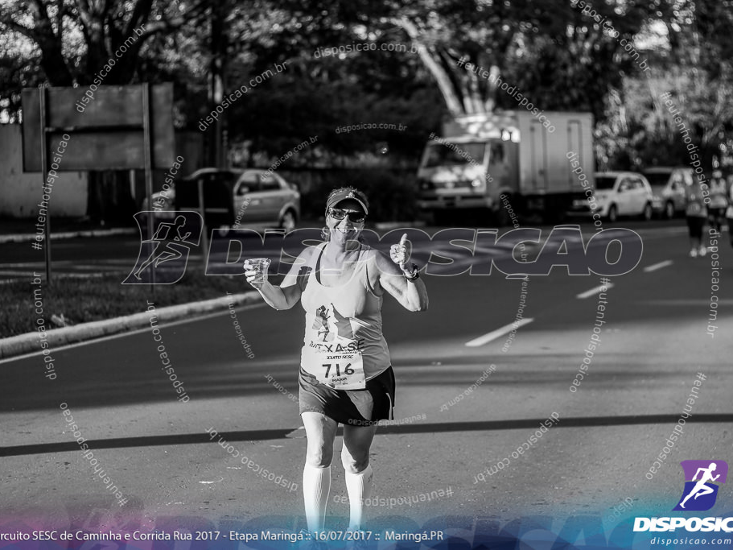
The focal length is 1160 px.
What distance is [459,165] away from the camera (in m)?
34.4

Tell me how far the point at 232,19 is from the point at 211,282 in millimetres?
12722

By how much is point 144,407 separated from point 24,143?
7.60 metres

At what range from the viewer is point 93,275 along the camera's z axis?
16.8m

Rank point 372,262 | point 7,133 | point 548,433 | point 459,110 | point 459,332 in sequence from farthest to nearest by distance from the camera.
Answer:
point 459,110 → point 7,133 → point 459,332 → point 548,433 → point 372,262

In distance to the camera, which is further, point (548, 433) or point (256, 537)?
point (548, 433)

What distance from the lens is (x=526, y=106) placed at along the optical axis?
40141 mm

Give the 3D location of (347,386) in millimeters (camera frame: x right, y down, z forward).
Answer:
(-79, 456, 4731)

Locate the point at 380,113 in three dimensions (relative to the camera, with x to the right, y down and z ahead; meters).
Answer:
(0.43, -5.09, 36.56)

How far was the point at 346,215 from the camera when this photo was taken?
4681mm

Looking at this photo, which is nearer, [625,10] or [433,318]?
[433,318]

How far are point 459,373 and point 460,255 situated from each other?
1455 cm

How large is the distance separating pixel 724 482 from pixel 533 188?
3098 centimetres

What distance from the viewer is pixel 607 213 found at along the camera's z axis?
128ft

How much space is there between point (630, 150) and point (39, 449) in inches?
1870

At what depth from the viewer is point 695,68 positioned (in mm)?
44174

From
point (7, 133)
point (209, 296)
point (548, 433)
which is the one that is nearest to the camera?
point (548, 433)

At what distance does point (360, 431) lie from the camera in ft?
15.9

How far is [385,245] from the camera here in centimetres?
1936

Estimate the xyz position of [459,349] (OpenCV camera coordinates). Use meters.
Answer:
(0.90, 0.73, 11.26)

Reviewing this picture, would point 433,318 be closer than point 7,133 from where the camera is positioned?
Yes

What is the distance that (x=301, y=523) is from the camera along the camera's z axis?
18.1ft

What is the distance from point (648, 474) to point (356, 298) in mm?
2589
